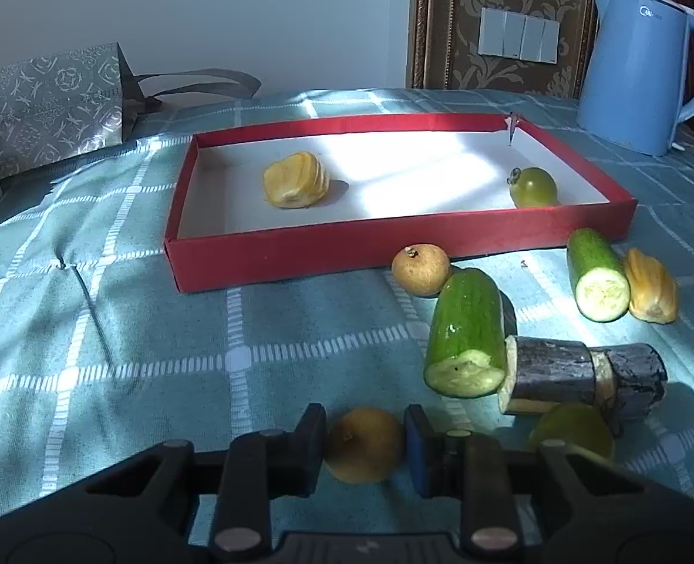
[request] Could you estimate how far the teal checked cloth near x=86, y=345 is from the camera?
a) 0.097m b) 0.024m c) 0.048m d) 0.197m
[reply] d
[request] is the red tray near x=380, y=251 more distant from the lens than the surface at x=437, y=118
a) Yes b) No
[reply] b
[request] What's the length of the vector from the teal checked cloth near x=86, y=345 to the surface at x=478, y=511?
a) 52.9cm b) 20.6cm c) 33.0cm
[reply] b
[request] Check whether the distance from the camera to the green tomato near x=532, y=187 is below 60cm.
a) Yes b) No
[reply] a
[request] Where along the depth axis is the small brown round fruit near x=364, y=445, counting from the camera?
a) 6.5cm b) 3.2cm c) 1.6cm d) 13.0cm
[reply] d
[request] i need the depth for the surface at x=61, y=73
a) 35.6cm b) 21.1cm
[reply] a
